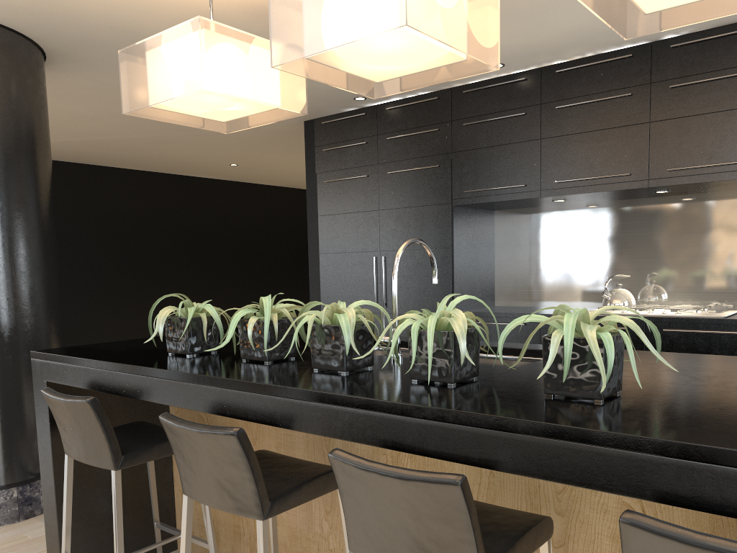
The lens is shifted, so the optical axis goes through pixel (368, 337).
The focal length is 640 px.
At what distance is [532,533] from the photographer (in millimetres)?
1552

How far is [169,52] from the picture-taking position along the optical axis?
2.39 metres

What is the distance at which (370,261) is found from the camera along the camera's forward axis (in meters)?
5.46

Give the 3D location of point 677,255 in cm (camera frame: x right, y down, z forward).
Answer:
(222, -59, 457)

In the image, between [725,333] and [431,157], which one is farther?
[431,157]

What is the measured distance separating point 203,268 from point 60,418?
6985 mm

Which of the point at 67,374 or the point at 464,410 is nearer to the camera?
the point at 464,410

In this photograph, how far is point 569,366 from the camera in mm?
1478

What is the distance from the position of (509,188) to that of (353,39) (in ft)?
9.66

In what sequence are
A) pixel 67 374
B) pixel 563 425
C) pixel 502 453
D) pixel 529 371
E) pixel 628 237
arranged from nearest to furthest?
pixel 563 425 → pixel 502 453 → pixel 529 371 → pixel 67 374 → pixel 628 237

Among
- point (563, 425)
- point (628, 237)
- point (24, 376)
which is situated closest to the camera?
point (563, 425)

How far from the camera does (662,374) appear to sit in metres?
1.78

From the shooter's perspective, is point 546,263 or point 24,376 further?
point 546,263

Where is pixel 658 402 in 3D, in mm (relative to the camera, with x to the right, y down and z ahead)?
(655, 146, 1437)

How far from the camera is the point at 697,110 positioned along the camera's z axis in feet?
12.4

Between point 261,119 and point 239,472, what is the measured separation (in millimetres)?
1764

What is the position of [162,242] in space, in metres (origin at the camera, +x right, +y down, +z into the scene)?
(-2.80, -1.29, 8.62)

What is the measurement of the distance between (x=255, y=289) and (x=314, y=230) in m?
4.30

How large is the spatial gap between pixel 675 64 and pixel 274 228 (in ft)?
23.6

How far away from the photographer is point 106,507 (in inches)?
114

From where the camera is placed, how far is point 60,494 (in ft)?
8.93

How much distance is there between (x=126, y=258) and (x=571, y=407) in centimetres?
779

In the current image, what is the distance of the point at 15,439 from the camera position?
3578mm
